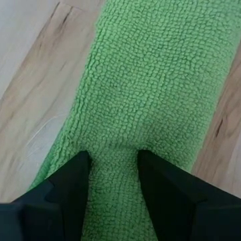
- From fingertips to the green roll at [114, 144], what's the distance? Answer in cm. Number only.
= 1.5
